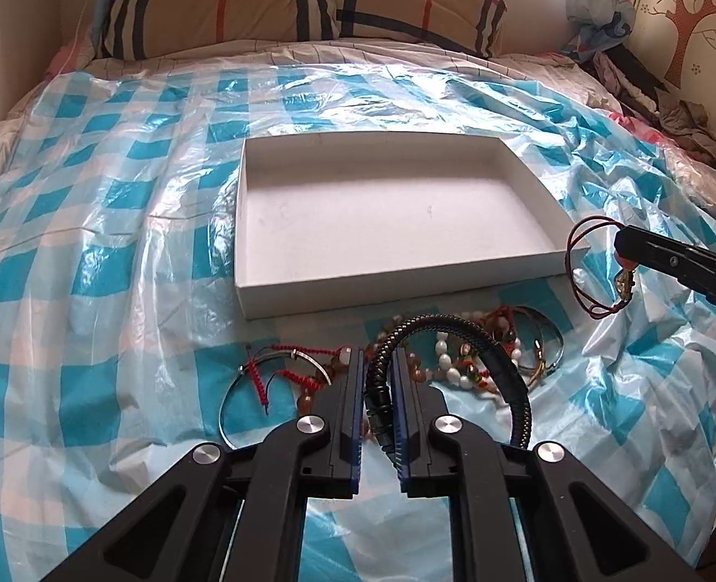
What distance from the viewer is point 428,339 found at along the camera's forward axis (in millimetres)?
221

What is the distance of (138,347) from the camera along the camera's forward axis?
17.5 centimetres

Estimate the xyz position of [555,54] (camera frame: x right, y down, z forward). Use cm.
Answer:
(76.0, -91.2, 89.7)

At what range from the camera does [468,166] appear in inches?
13.93

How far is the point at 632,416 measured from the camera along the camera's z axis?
0.558ft

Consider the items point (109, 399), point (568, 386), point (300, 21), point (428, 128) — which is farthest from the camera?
point (300, 21)

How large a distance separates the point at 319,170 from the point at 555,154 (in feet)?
1.17

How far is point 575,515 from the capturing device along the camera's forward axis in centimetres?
4.2

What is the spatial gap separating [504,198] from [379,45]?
24.69 inches

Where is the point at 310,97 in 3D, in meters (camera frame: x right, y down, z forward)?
(-0.082, -0.318, 0.487)

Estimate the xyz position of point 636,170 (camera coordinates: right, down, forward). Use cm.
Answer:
(48.4, -20.4, 40.8)

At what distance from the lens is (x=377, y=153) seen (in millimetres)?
330

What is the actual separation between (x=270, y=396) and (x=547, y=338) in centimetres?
20.7

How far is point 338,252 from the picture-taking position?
0.26 meters

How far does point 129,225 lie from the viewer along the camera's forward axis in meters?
0.24

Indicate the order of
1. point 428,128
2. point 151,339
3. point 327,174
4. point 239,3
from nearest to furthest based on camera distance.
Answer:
1. point 151,339
2. point 327,174
3. point 428,128
4. point 239,3

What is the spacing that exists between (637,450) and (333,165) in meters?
0.36

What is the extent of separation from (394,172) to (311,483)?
0.31m

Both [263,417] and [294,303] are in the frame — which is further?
[294,303]

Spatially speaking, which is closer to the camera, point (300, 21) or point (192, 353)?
point (192, 353)

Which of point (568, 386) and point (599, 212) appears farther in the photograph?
point (599, 212)

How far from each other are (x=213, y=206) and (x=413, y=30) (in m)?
0.84

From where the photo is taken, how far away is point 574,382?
0.668 feet
